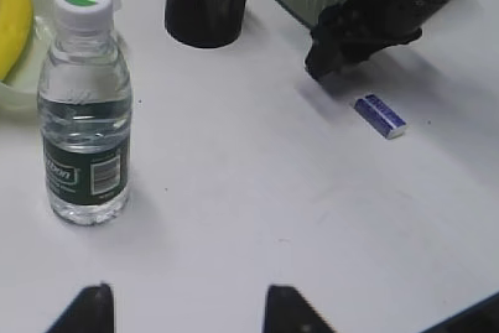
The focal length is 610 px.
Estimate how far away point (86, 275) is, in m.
0.41
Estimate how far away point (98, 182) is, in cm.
39.5
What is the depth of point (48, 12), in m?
0.58
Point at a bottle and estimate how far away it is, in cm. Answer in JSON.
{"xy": [84, 100], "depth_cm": 35.2}
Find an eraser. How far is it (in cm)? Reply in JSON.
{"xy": [370, 108], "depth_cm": 52.9}
